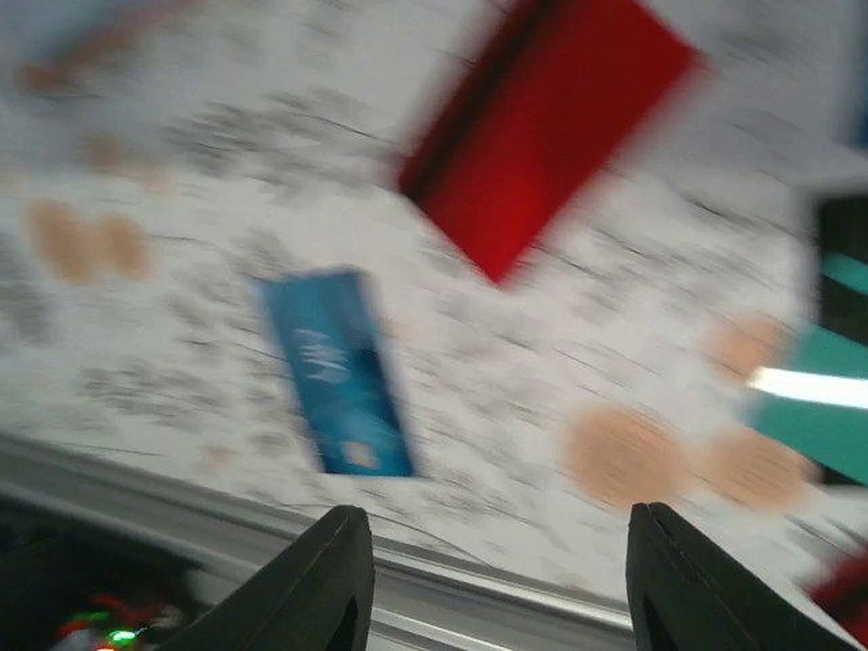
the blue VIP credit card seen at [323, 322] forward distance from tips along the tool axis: 124 millimetres
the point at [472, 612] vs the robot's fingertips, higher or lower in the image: Lower
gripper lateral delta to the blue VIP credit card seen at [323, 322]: Left by 70 millimetres
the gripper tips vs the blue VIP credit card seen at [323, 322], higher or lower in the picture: Lower
